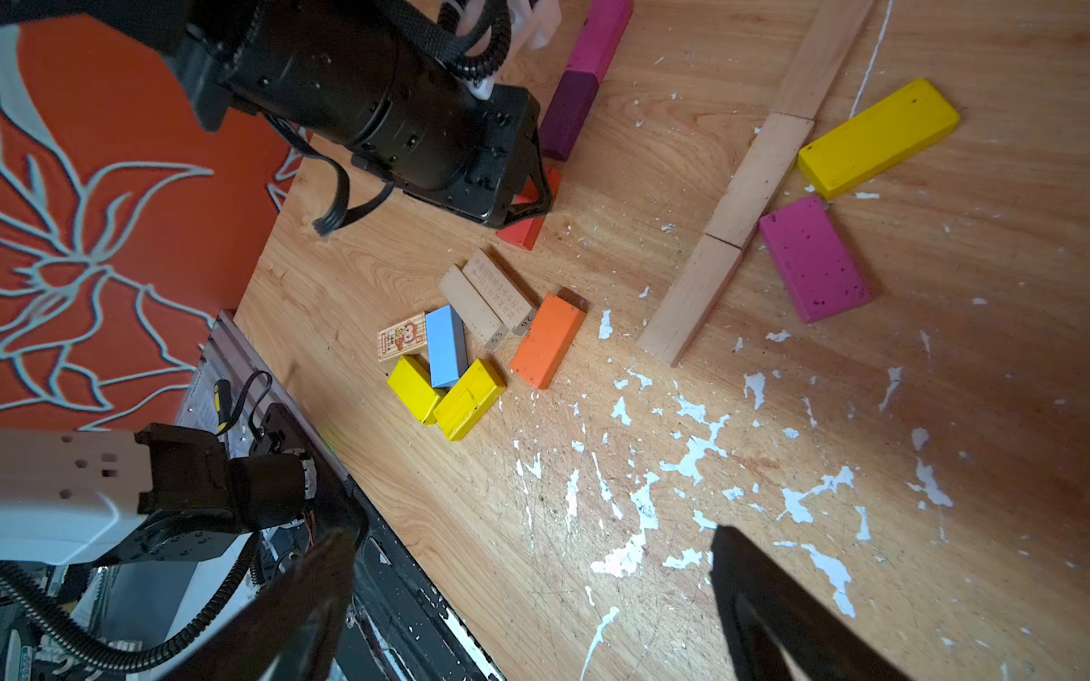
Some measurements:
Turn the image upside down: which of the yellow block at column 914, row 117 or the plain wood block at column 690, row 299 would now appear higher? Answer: the plain wood block
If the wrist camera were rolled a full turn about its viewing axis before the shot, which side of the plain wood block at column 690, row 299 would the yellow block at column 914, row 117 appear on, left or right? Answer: right
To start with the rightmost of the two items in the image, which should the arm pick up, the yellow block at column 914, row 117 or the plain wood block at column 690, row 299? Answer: the yellow block
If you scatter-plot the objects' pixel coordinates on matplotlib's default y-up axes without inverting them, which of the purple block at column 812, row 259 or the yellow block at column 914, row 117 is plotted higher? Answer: the purple block
